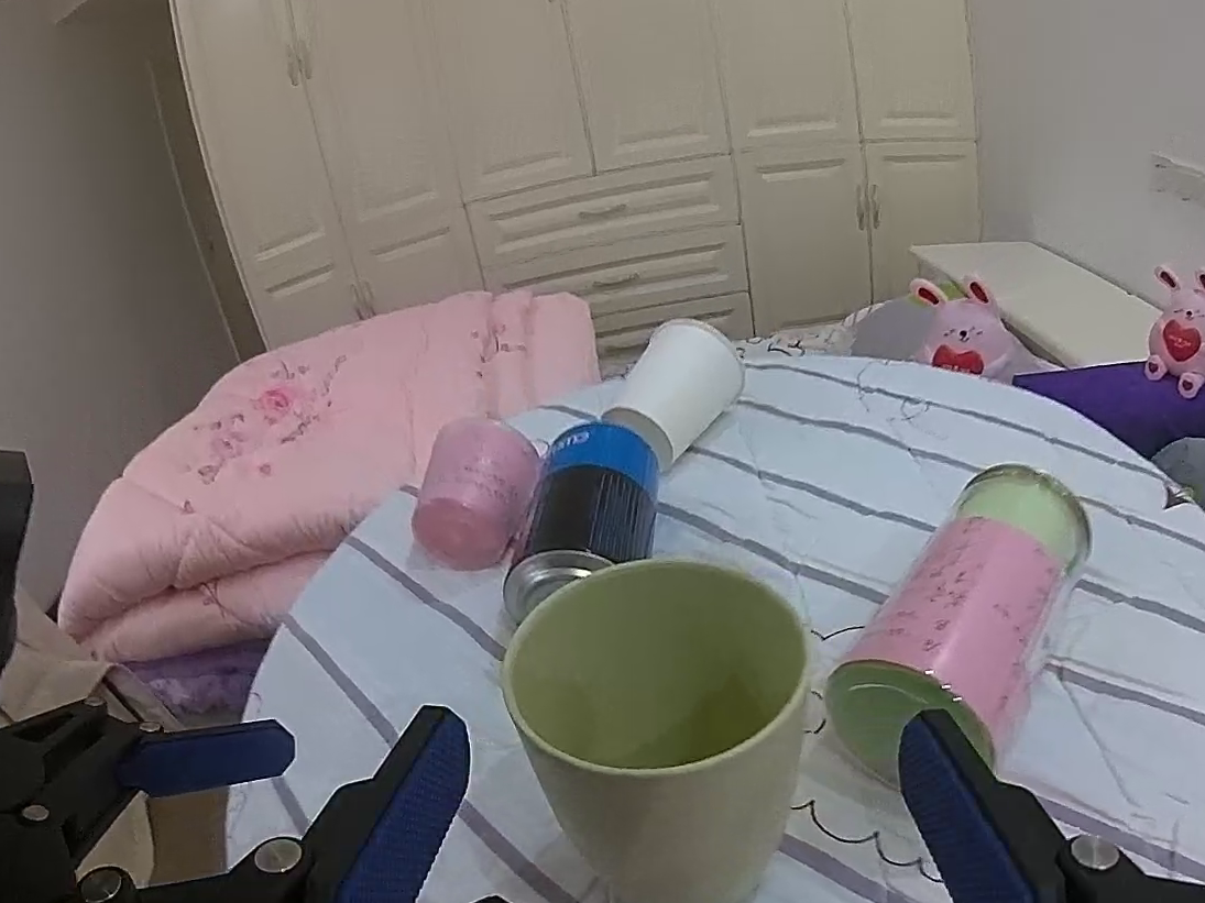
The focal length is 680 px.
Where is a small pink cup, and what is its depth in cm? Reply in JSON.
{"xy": [481, 476], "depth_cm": 35.8}
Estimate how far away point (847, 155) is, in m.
1.740
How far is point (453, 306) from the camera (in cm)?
140.8
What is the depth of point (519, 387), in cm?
112.7
